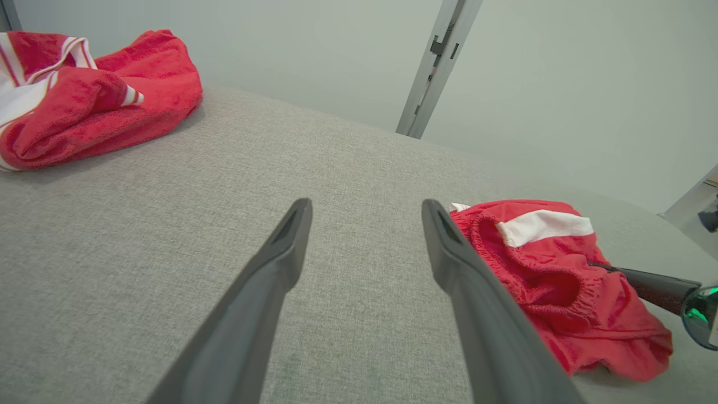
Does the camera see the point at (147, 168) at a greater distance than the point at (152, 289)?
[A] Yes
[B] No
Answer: A
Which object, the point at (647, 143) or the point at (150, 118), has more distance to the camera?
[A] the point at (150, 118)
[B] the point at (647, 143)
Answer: B
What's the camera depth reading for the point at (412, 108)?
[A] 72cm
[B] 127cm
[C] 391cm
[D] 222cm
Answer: A
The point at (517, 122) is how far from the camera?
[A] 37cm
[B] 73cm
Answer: B
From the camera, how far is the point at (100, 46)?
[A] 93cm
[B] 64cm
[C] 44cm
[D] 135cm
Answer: B
